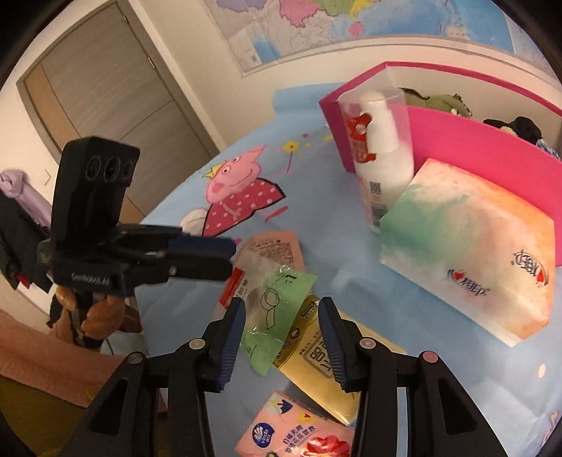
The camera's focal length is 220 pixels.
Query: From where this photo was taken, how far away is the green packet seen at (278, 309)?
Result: 140 mm
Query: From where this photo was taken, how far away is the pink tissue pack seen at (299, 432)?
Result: 85 mm
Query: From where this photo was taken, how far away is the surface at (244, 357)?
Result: 168 mm
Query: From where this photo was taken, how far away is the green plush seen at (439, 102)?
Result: 162 mm
